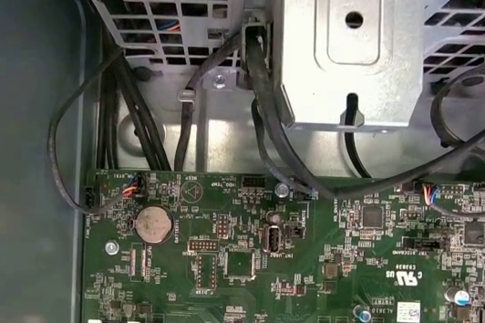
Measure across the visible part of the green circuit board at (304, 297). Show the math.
Physical size ≈ 22.7 cm
Edges: (82, 289), (484, 305)
Size in pixels = sqrt((484 - 82)^2 + (305 - 289)^2) = 402 px
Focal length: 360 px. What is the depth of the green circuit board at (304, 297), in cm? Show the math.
Distance = focal length * physical size / size in pixels = 360 * 22.7 / 402 = 20.3 cm
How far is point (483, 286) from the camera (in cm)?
20.2
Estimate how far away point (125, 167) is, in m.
0.222
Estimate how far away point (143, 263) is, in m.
0.204
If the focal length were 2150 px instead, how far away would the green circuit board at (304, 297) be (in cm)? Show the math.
Distance = focal length * physical size / size in pixels = 2150 * 22.7 / 402 = 121.4 cm
